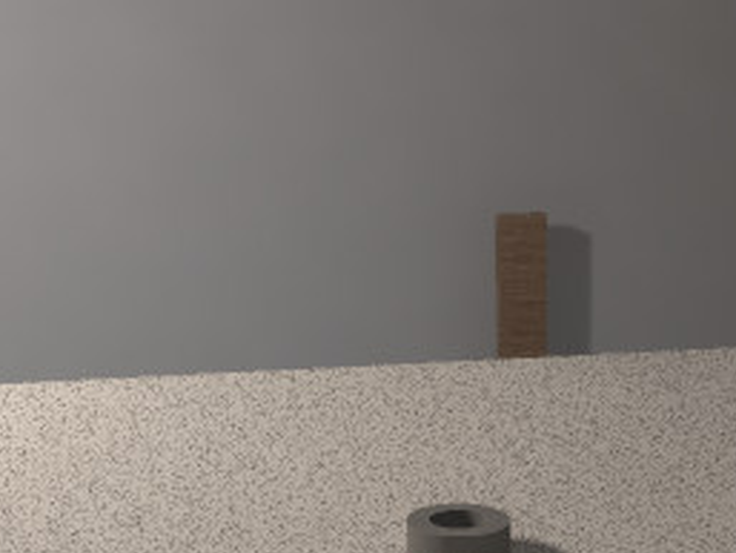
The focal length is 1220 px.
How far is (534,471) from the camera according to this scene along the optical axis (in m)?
0.815

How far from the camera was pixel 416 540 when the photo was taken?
0.646 m

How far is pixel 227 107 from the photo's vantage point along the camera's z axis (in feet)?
9.147

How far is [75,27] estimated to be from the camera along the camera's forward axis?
8.743 feet
